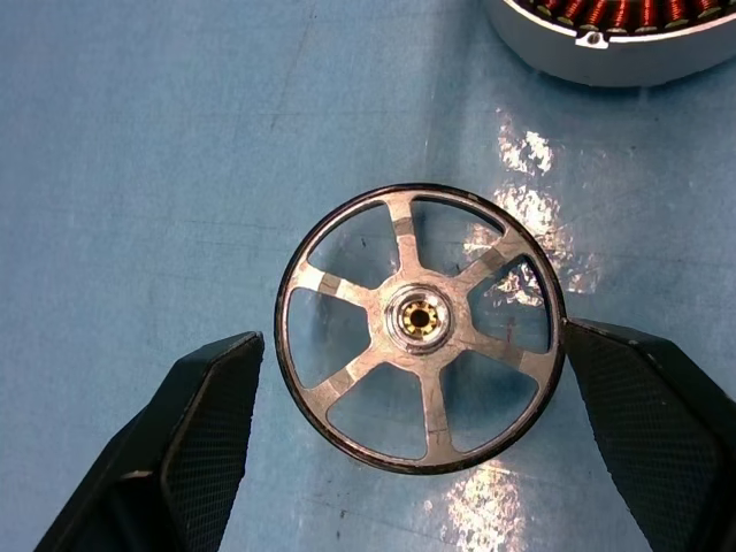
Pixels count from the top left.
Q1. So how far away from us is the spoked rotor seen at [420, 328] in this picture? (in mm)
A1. 120 millimeters.

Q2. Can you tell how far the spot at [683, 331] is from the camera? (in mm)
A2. About 128 millimeters from the camera.

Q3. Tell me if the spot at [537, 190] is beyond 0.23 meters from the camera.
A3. no

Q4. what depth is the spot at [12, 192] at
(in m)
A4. The spot at [12, 192] sits about 0.223 meters away.

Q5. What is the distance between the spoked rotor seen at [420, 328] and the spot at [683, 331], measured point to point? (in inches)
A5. It comes to 3.0 inches.

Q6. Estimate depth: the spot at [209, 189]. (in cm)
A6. Roughly 18.3 centimeters from the viewpoint.

